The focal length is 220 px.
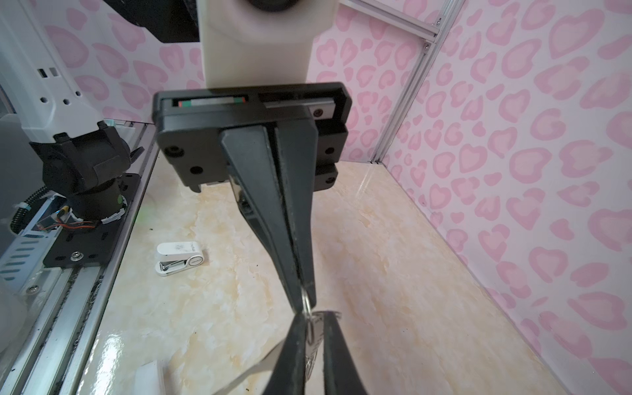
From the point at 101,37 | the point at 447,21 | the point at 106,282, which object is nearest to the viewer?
the point at 106,282

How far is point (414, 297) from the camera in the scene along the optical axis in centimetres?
44.3

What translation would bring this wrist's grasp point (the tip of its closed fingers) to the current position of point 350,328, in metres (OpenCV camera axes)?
(0.060, 0.149, 0.268)

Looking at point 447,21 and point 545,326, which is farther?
point 447,21

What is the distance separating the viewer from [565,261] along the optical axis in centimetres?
42.0

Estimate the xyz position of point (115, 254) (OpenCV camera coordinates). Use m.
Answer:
(-0.308, 0.082, 0.342)

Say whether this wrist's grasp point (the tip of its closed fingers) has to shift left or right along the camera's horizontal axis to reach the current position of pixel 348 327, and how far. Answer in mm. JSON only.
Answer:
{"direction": "right", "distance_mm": 58}

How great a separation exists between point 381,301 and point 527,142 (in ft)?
1.477

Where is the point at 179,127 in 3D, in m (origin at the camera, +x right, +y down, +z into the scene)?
(-0.058, -0.028, 0.095)

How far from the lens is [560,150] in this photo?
43.2 centimetres

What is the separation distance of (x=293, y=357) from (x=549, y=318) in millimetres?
624

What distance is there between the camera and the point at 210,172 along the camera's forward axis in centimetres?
12.2

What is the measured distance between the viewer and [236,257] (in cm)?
39.5

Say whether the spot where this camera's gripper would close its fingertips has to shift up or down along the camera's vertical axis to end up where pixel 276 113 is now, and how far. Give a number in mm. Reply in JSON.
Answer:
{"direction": "up", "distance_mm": 90}

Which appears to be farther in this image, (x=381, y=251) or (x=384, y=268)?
(x=381, y=251)

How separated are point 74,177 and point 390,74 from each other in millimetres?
781

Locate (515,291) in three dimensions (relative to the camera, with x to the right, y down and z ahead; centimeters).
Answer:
(44.4, 19.1, 48.7)

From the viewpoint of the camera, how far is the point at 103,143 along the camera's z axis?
30.9 cm

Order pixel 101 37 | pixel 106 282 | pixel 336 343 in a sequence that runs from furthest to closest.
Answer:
pixel 101 37 → pixel 106 282 → pixel 336 343

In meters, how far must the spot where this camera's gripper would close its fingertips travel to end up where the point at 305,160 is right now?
0.068

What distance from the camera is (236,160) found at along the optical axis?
96mm

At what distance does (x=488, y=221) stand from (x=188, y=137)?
2.156 feet

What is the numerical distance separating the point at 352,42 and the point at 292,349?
72.6cm

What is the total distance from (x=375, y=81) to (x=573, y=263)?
62.3cm

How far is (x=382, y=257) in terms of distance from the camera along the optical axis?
49.7 cm

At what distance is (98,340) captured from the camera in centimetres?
26.8

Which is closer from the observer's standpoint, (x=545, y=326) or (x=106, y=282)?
(x=106, y=282)
